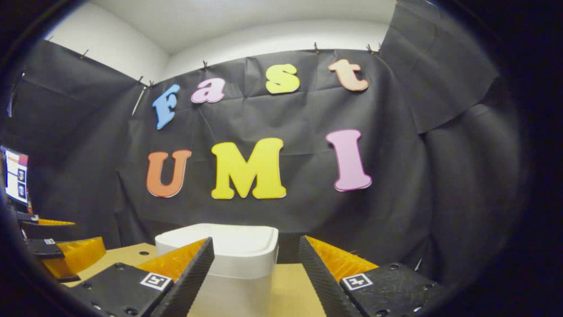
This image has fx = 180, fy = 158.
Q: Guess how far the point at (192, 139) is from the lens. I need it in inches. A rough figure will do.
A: 34 inches
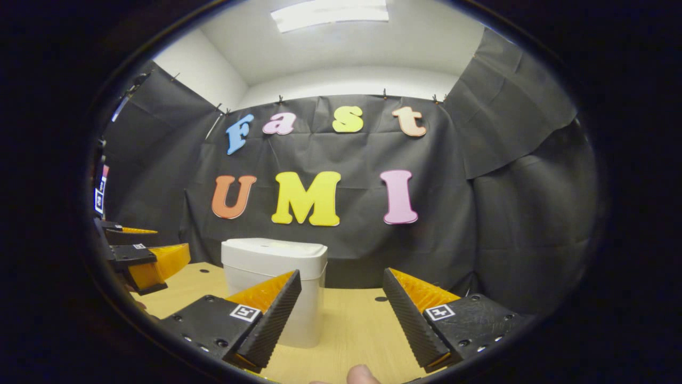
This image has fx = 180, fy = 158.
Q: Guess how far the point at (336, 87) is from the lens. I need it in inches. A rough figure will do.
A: 64 inches
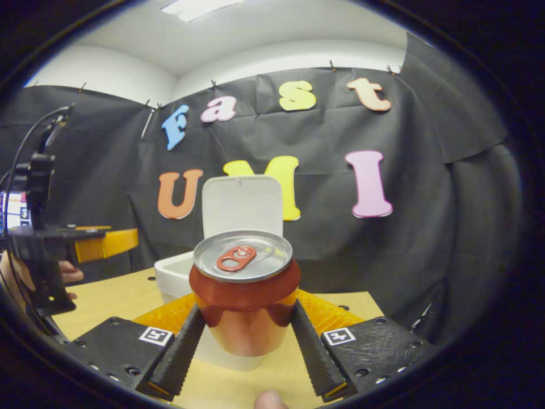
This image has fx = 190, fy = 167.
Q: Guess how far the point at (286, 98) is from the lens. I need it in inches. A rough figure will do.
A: 32 inches
